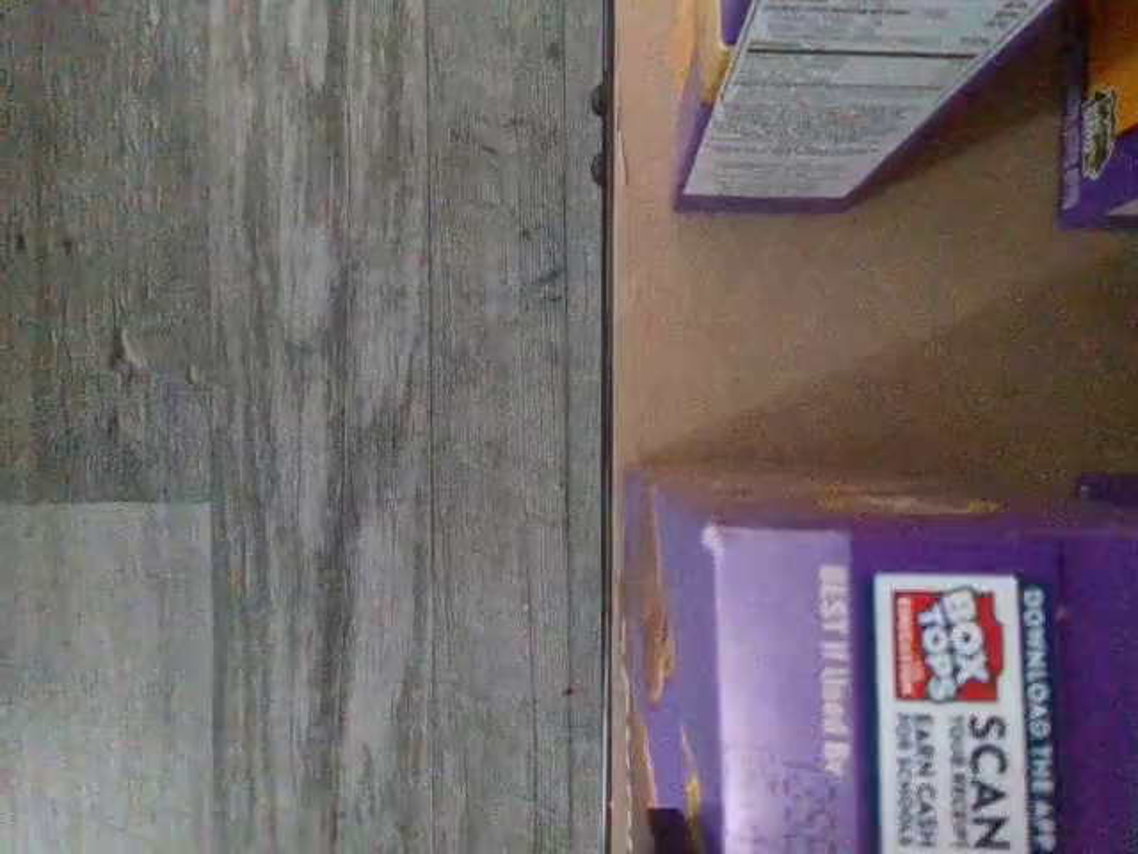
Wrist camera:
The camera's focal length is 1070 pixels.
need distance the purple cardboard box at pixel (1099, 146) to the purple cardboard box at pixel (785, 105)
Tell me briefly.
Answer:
Roughly 11.6 cm.
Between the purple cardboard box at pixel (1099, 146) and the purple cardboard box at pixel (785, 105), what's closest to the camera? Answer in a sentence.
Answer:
The purple cardboard box at pixel (785, 105) is the nearer one.
